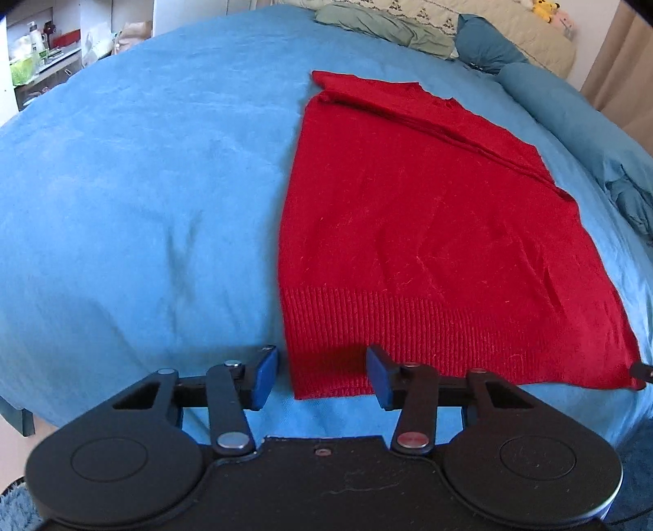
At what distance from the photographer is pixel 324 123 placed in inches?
11.57

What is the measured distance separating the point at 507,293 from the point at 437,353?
0.309 feet

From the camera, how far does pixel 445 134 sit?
13.86 inches

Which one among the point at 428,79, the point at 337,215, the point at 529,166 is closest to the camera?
the point at 337,215

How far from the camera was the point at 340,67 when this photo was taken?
1.536 ft

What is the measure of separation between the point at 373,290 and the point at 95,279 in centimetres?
17.9

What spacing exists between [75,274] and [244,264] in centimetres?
11.8

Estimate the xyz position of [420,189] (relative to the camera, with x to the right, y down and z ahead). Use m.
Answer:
(0.089, -0.087, 0.263)

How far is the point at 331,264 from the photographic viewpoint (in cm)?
19.2

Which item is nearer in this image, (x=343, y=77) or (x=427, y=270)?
(x=427, y=270)

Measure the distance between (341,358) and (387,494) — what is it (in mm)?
119

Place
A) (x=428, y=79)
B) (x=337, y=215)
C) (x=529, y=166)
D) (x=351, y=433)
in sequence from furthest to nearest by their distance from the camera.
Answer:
(x=428, y=79) → (x=529, y=166) → (x=337, y=215) → (x=351, y=433)

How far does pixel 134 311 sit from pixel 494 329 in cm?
23.6

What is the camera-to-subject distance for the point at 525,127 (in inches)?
23.29

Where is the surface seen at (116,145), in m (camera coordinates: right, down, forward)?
(-0.196, -0.129, 0.211)

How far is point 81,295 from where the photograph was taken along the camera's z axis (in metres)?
0.14

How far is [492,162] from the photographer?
34.8 cm

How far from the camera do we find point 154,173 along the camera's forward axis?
20.1cm

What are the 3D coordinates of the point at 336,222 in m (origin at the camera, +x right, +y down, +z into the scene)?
(0.008, -0.043, 0.213)

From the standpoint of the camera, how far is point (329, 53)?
53.1cm

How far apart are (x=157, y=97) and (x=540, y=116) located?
1.06 meters

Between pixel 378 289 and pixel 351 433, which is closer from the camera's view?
pixel 351 433

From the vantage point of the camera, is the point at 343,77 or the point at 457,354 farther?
the point at 343,77
